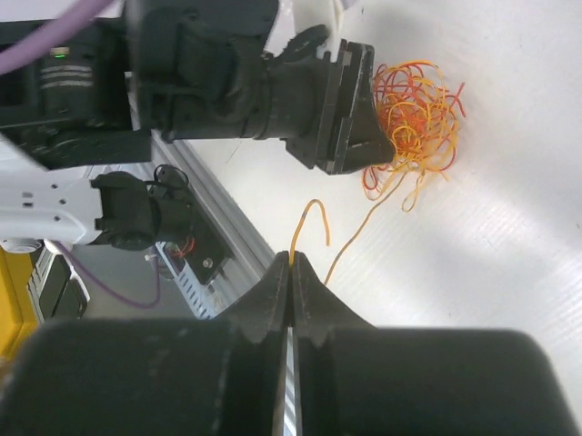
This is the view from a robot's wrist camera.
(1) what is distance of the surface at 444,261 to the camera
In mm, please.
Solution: 325
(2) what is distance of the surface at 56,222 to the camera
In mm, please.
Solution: 337
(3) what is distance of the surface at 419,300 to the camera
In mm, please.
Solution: 336
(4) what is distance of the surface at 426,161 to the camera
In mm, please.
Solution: 337
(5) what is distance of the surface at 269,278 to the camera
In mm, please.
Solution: 110
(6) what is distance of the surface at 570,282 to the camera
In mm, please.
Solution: 273
